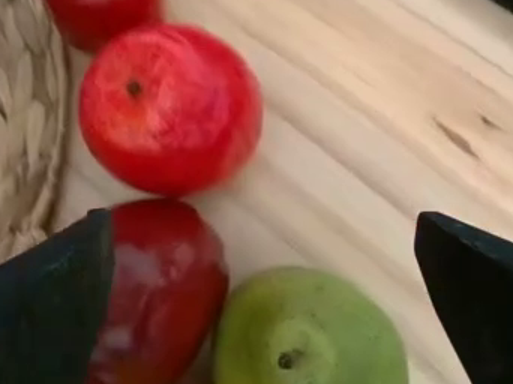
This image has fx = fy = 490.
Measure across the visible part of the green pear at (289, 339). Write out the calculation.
Real span ≈ 7.4 cm
Opposite edges: (215, 339), (401, 339)
Span in the image = 401 - 215 = 186 px
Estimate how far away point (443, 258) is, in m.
0.096
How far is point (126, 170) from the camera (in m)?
0.199
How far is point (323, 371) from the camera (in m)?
0.160
